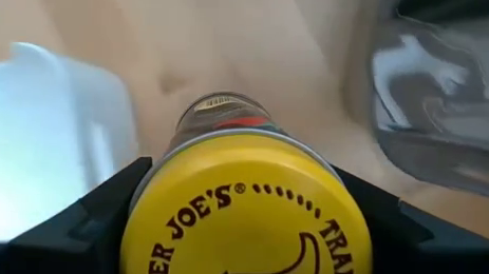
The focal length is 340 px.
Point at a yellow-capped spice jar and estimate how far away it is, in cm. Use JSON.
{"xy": [245, 224], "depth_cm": 6.9}
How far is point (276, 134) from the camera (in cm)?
7.7
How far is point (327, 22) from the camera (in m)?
0.193
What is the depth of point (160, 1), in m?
0.212
